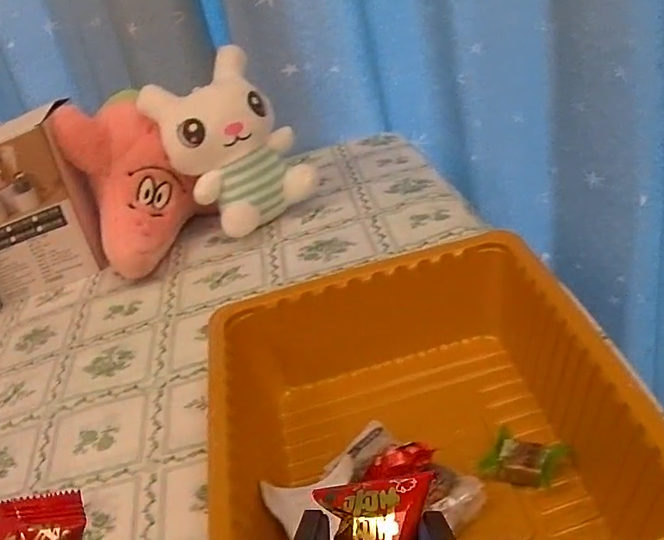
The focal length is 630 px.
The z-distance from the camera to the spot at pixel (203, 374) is 48 cm.
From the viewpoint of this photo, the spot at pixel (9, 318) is 66 cm away.
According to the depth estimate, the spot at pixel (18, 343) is 60 cm from the camera.
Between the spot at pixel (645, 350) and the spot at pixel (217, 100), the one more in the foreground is the spot at pixel (217, 100).
